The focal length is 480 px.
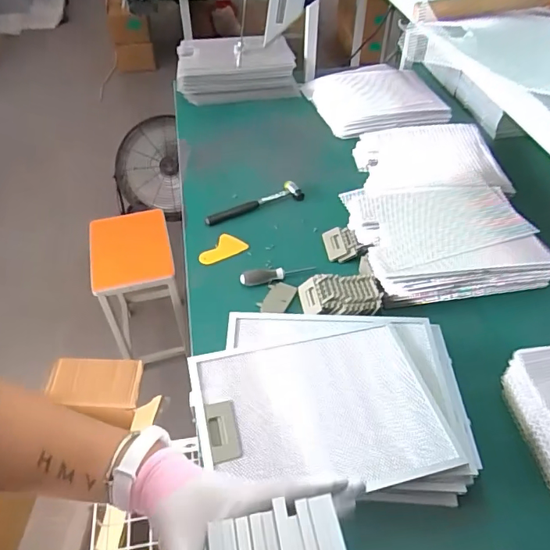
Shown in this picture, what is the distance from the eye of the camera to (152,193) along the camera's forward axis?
205.7 cm

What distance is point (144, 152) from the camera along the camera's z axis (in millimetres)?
2016

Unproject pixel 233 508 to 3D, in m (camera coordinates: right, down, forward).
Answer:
(-0.031, 0.172, 0.354)

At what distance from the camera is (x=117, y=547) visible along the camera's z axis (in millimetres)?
812

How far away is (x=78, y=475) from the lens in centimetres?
39.5

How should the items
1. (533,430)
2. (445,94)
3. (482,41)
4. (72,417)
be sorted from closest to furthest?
(72,417)
(482,41)
(533,430)
(445,94)

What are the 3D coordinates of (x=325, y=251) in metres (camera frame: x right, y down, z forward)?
(0.109, -0.052, 1.038)

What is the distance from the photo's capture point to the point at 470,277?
882 millimetres

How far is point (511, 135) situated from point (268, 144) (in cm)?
65.9

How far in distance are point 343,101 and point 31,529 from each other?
140.9 cm

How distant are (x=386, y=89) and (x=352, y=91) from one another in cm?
10.4

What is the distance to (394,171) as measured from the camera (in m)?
1.15

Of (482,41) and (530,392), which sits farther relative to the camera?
(530,392)

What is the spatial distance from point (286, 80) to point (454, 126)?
1.698 feet

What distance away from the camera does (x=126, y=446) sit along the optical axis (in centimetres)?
40.8

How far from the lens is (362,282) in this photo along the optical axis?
35.70 inches

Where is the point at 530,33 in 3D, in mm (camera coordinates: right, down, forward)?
(332, -315, 625)

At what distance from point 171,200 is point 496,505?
179.1 cm

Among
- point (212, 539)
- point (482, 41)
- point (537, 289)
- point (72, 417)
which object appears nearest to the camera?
point (212, 539)

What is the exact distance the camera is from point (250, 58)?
140.0cm

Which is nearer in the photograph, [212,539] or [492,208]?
[212,539]

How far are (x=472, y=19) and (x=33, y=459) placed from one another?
2.437ft

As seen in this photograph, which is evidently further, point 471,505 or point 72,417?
point 471,505
